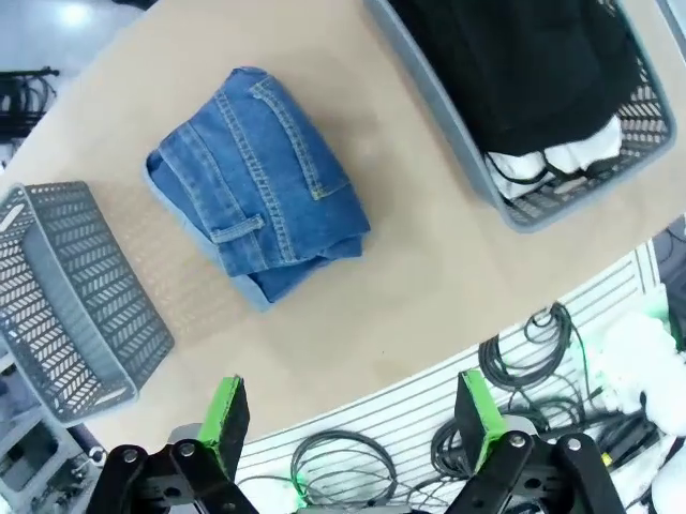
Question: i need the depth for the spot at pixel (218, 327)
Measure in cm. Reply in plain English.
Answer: Maybe 49.8 centimetres.

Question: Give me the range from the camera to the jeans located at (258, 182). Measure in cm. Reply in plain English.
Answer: About 36.1 centimetres from the camera.

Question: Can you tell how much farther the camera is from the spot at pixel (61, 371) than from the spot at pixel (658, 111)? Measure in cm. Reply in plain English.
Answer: Looks like 21.1 centimetres.

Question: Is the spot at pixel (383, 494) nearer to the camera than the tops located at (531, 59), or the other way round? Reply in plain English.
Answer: It looks like the tops located at (531, 59) is nearer.

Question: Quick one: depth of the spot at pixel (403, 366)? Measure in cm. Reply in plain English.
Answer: The camera is 49.2 centimetres from the spot at pixel (403, 366).

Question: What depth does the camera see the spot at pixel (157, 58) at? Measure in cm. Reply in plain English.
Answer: 40.4 centimetres or so.

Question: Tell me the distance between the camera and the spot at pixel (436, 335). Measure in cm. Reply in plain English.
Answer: Depth: 47.6 centimetres.

